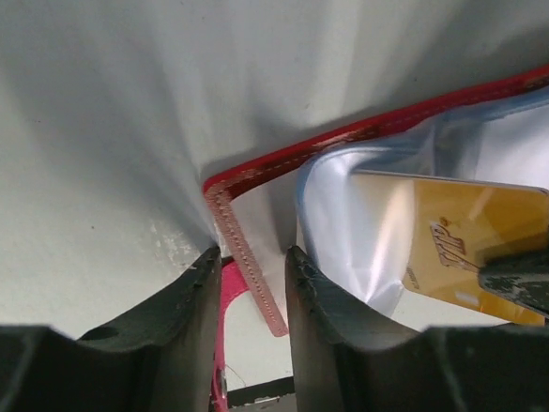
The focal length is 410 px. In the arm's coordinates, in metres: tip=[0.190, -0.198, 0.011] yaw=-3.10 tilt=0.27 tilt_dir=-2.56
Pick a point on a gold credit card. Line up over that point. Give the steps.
Gold credit card: at (481, 221)
Spot straight below the gripper: (247, 247)
Error right in the image: about 0.066 m
Error up in the image: about 0.028 m
Image right, in the arm's axes = (cos(yaw), sin(yaw)) = (cos(-3.10), sin(-3.10)) = (-0.999, -0.042)
Image up, in the arm's axes = (-sin(yaw), cos(yaw)) = (0.042, -0.999)
Move = error right * image right + error up * image up = 0.066 * (-0.999, -0.042) + 0.028 * (0.042, -0.999) = (-0.065, -0.031) m
New position = tip + move = (0.190, -0.198) + (-0.065, -0.031) = (0.125, -0.229) m
Distance to move = sqrt((-0.065)^2 + (-0.031)^2) = 0.072 m
Lined up before the move (within 0.02 m)? 0.072 >= 0.02, so no
